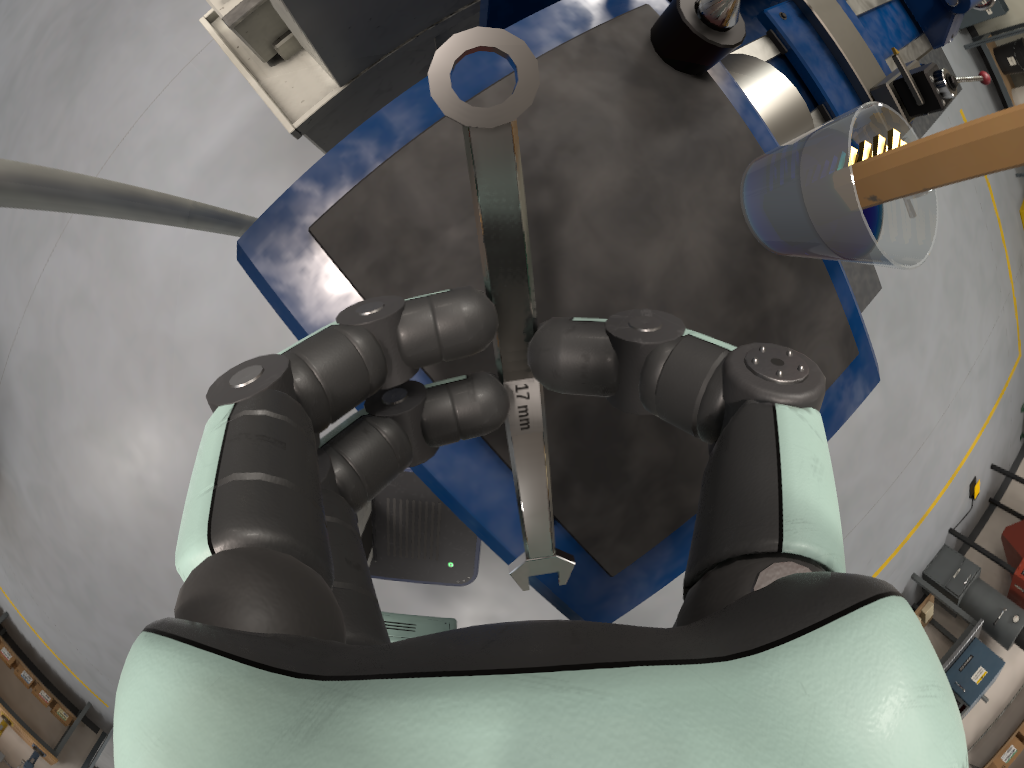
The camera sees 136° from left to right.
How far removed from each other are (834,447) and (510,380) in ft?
7.965

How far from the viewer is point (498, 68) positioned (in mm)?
210

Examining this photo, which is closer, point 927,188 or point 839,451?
point 927,188

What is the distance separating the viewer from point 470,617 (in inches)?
71.89

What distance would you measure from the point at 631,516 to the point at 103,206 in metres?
0.391

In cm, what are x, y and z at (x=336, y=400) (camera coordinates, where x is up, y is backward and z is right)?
(-0.4, -10.1, -4.3)

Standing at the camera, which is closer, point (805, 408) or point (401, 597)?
point (805, 408)

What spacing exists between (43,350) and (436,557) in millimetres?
2377

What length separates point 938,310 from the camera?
68.57 inches

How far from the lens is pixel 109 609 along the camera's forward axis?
5.518 feet

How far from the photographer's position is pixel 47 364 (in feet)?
4.376

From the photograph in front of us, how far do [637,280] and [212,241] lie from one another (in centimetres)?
174.9

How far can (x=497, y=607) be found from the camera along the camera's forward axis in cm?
182.4

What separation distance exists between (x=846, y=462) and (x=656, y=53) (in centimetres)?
250.9

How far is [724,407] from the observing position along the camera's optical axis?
9.5 cm

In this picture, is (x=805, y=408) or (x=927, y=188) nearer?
(x=805, y=408)

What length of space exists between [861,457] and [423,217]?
2.684 metres

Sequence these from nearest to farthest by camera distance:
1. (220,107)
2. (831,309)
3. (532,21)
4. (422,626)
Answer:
(532,21) → (831,309) → (422,626) → (220,107)

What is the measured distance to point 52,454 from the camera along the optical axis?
1435 mm

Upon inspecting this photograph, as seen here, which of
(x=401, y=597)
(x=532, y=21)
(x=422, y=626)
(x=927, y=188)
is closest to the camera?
(x=927, y=188)

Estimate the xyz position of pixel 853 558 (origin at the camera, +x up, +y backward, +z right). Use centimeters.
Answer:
(-116.3, -207.4, 227.5)

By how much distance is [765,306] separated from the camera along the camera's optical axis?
25.4cm

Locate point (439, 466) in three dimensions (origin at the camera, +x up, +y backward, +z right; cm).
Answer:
(-5.1, -26.1, -4.5)
